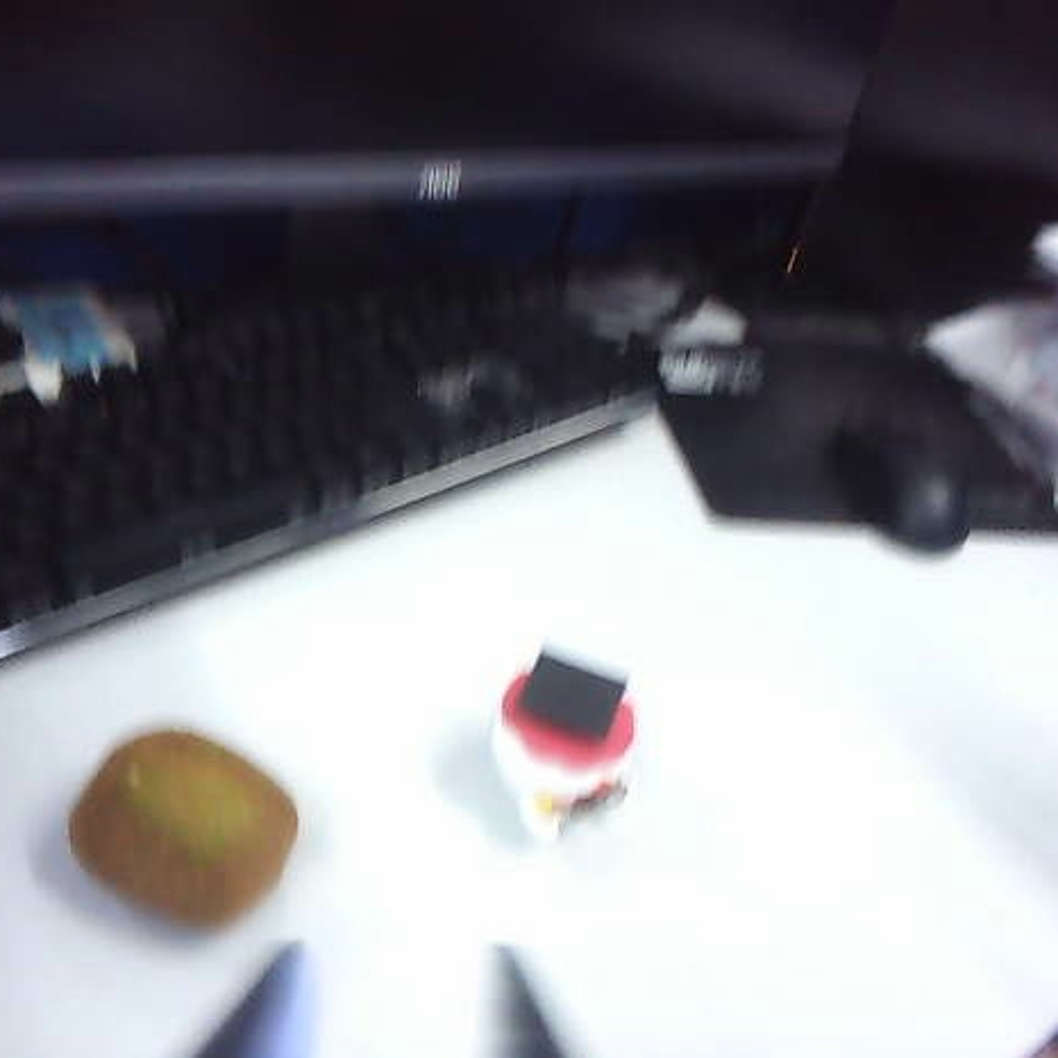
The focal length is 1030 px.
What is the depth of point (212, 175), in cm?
46.5
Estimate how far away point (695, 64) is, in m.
0.572
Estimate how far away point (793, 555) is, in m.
0.570
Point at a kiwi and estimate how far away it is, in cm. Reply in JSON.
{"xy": [180, 825], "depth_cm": 31.8}
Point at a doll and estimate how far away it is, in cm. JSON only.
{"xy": [568, 736], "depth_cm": 36.8}
